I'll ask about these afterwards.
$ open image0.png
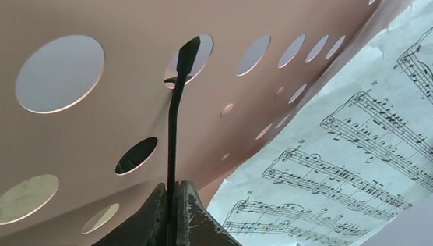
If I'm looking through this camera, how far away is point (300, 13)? 0.145 meters
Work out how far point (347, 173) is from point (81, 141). 0.166 meters
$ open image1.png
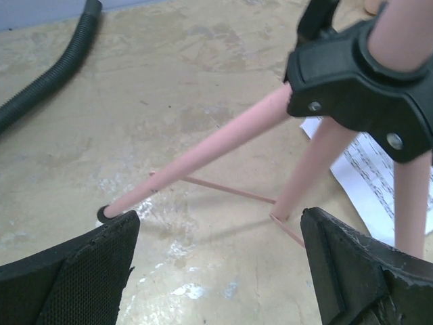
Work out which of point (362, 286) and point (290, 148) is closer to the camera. point (362, 286)
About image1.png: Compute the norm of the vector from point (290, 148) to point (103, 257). 0.307 meters
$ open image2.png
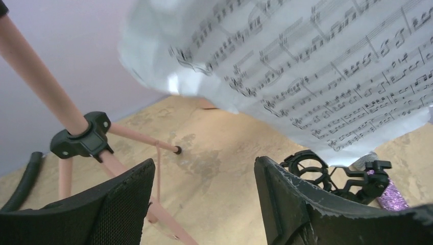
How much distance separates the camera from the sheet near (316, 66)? 0.154 meters
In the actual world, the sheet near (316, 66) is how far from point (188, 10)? 0.096 meters
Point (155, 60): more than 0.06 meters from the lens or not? yes
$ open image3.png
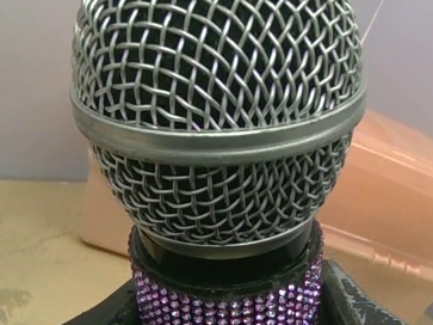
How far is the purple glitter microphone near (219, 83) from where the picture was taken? 0.072 meters
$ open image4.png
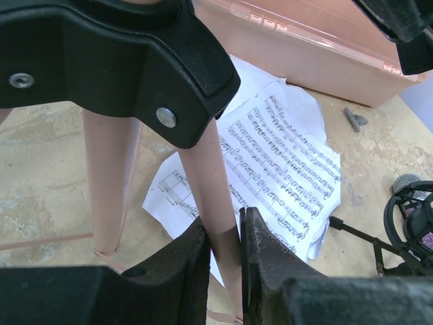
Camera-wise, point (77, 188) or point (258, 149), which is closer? point (77, 188)
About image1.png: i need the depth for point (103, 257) 0.107 meters
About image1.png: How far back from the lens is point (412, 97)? 0.092 meters
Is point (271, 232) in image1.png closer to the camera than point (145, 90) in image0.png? no
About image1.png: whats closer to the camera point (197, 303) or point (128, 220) point (128, 220)
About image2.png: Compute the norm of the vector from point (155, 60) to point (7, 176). 0.656 meters
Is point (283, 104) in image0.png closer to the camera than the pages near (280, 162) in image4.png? yes
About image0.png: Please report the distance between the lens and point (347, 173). 0.206 meters
